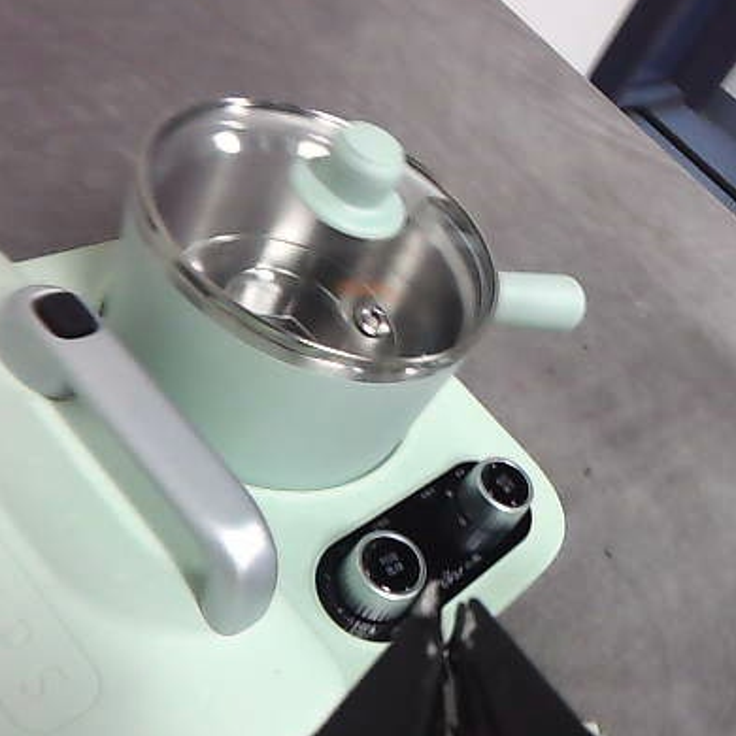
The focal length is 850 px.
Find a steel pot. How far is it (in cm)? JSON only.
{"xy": [312, 361], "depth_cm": 31.4}
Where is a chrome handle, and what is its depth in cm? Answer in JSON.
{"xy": [48, 336], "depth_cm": 28.8}
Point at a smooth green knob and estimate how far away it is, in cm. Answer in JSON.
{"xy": [346, 185], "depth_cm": 33.3}
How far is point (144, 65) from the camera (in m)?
0.62
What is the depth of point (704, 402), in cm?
68.1
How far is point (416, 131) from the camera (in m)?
0.74
